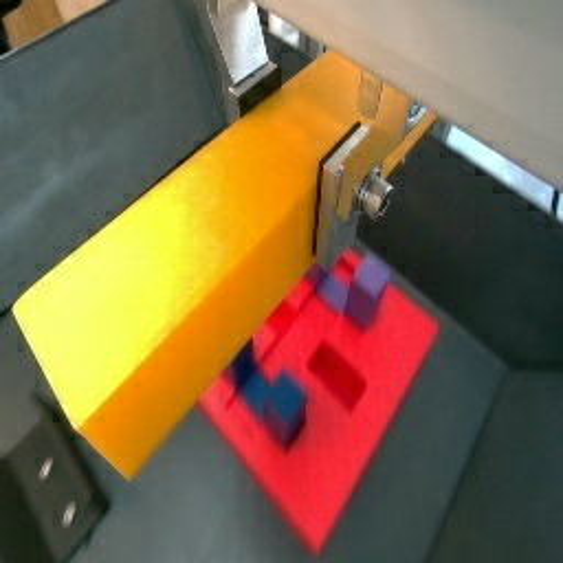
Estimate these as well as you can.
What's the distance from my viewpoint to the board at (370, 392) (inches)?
About 14.4 in.
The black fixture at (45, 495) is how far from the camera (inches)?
About 14.5 in.
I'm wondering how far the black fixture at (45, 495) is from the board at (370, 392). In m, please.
About 0.362 m.
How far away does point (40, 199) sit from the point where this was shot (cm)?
About 48.6 cm.
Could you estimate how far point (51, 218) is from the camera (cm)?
About 49.5 cm.
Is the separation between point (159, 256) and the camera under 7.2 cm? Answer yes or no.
No.
